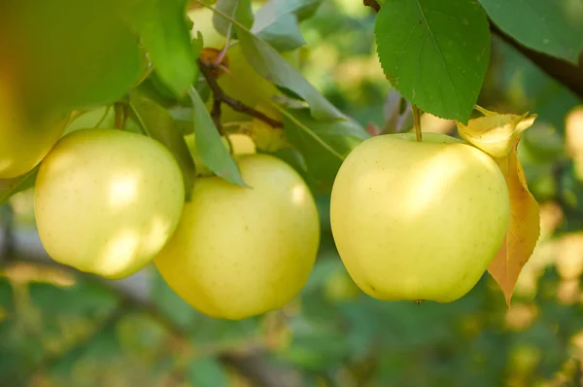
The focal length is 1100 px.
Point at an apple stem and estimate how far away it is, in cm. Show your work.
Position in the image: (417, 123)
Opposite edges: (414, 105), (419, 141)
Apparent span = sqrt((419 - 414)**2 + (141 - 105)**2) = 36 px
Actual span ~ 1.5 cm
Depth = focal length * actual span / apparent span = 1100 * 1.5 / 36 = 45.8 cm
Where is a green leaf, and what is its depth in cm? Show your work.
Position in the image: (281, 71)
Opposite edges: (213, 9), (338, 118)
Apparent span = sqrt((338 - 213)**2 + (118 - 9)**2) = 166 px
Actual span ~ 7.8 cm
Depth = focal length * actual span / apparent span = 1100 * 7.8 / 166 = 51.7 cm
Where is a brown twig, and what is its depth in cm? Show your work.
Position in the image: (229, 100)
Opposite edges: (197, 63), (283, 126)
Apparent span = sqrt((283 - 197)**2 + (126 - 63)**2) = 107 px
Actual span ~ 5.0 cm
Depth = focal length * actual span / apparent span = 1100 * 5.0 / 107 = 51.4 cm
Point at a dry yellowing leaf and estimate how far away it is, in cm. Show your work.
Position in the image: (522, 199)
Opposite edges: (497, 114), (508, 304)
Apparent span = sqrt((508 - 497)**2 + (304 - 114)**2) = 190 px
Actual span ~ 8.1 cm
Depth = focal length * actual span / apparent span = 1100 * 8.1 / 190 = 46.9 cm
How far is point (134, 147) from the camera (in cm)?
45.2
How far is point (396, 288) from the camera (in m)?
0.435
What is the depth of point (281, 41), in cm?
54.7
